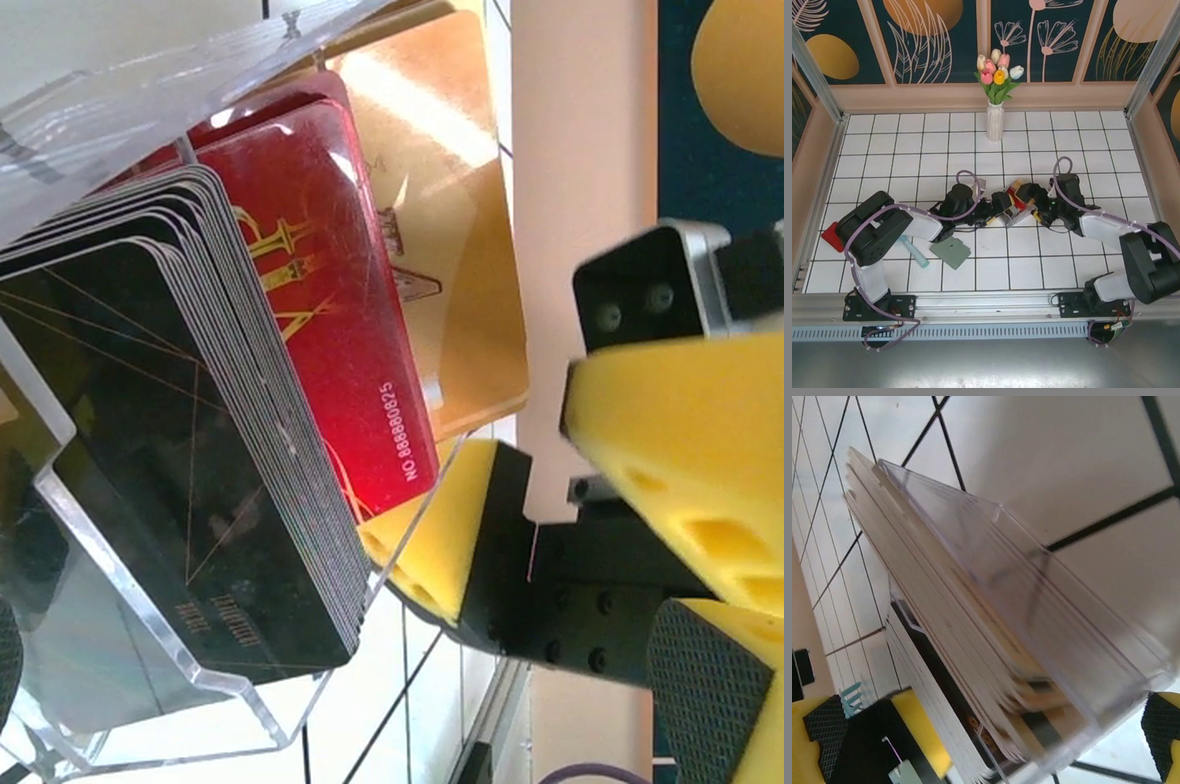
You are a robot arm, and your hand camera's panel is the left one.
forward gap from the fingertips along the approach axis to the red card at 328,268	39 mm
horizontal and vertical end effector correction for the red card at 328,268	left by 1 mm; up by 41 mm
